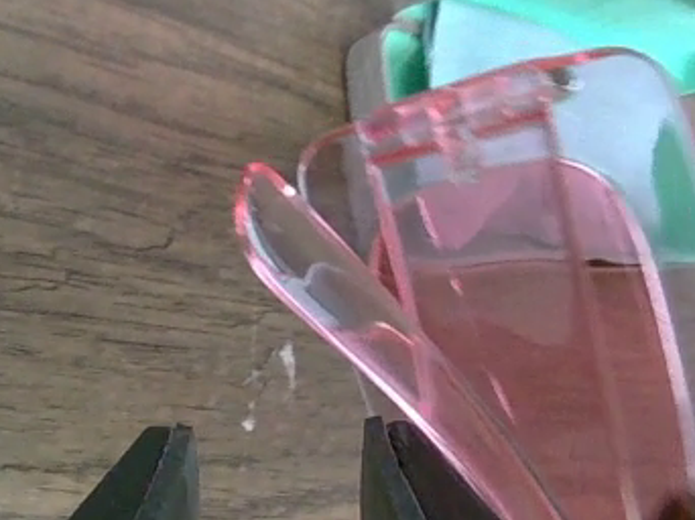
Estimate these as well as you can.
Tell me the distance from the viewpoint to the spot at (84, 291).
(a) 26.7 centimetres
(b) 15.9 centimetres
b
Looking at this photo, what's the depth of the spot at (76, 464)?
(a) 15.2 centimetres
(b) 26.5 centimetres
a
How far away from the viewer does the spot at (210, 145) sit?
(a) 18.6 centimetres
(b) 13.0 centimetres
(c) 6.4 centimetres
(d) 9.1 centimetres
a
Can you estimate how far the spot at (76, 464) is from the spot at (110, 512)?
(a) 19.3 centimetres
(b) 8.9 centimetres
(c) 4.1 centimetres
b
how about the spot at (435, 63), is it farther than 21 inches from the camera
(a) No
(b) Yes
a
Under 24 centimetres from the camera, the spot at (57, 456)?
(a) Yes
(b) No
a
